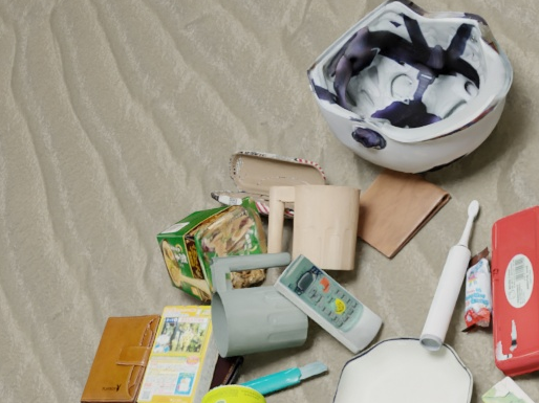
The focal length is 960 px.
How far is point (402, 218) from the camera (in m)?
1.24
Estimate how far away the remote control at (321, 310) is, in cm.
116.4
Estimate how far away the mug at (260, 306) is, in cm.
118.8
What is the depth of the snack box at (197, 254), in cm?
127.2
